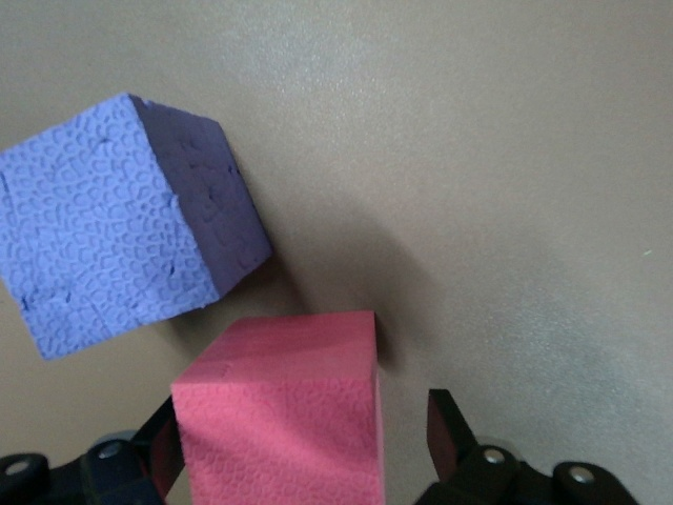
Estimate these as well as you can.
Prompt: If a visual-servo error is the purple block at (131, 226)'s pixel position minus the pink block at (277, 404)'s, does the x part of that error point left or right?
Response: Left

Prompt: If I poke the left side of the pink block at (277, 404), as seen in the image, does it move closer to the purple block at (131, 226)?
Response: No

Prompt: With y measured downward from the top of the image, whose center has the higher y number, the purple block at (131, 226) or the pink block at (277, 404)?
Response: The pink block

